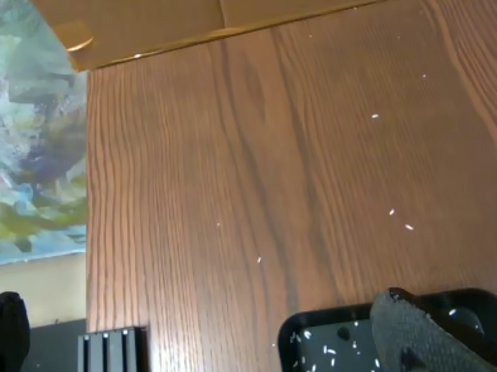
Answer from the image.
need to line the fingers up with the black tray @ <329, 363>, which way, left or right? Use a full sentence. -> To bring the tool in line with the black tray @ <329, 363>, nudge it right.
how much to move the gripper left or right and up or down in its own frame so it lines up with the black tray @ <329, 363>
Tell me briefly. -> You'd move 120 mm to the right and 246 mm down.
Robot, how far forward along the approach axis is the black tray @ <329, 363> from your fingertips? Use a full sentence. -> Along the tool axis, the black tray @ <329, 363> sits beyond the tool tip by 181 mm.
